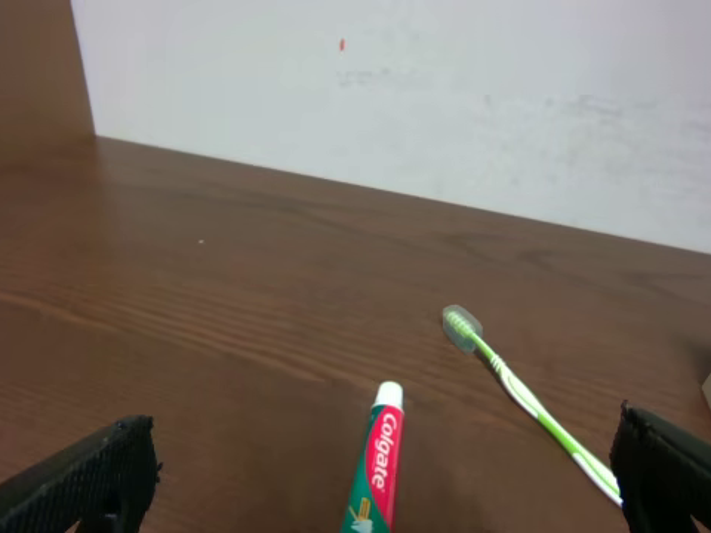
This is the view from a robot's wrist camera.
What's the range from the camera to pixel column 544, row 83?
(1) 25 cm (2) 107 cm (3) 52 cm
3
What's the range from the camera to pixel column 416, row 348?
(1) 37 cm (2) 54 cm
1
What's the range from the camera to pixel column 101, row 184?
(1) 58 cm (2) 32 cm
1
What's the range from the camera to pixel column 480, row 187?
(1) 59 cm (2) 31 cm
1
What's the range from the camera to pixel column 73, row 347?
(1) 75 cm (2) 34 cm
2
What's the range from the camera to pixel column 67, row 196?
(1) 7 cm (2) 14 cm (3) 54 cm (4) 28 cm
3
